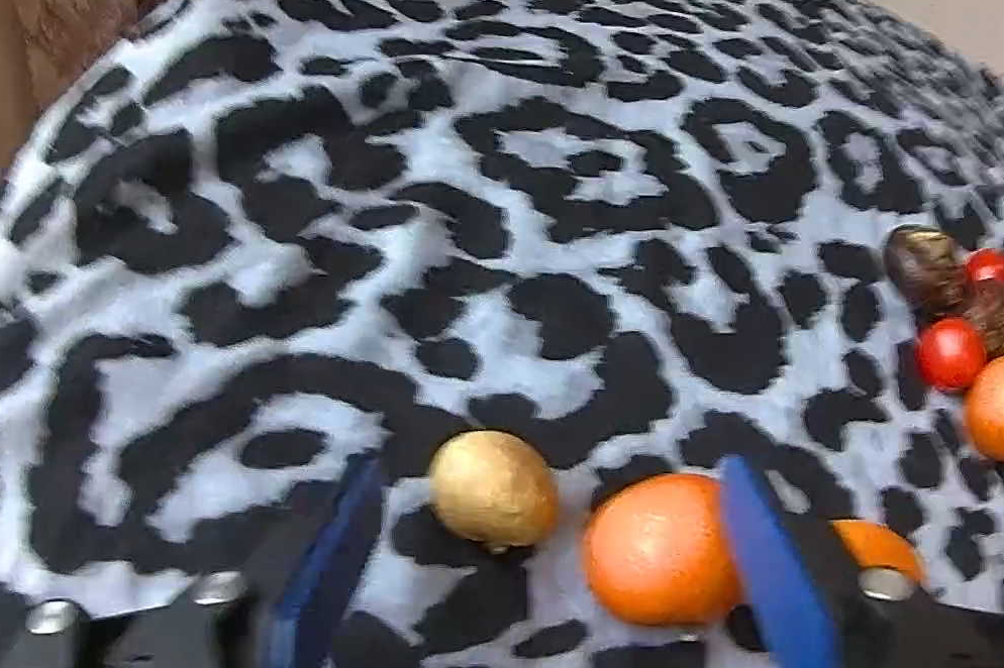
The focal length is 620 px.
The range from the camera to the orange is 0.120 m.
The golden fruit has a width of 0.029 m.
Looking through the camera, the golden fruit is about 0.129 m away.
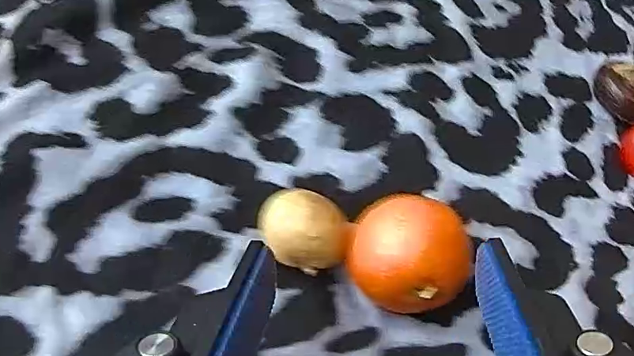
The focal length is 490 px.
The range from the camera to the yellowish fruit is 0.148 m.
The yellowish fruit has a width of 0.031 m.
